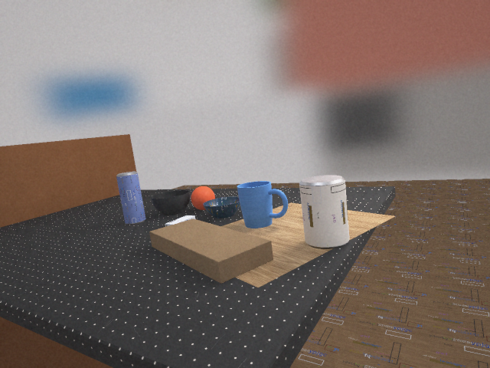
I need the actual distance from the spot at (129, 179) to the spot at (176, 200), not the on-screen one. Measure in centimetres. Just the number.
13.2
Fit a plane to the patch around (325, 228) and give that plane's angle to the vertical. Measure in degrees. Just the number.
0
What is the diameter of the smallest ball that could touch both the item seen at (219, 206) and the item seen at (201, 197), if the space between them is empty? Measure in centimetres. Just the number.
2.6
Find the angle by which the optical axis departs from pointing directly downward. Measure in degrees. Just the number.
81
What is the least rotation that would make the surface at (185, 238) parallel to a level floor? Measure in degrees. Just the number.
0
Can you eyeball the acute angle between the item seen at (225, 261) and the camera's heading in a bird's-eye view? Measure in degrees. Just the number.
37
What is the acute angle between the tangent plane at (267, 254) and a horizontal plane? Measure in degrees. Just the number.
90
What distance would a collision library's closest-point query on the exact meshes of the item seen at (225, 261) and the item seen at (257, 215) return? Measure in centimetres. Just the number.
8.1
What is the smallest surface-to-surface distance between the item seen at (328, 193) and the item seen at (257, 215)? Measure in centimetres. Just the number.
8.2
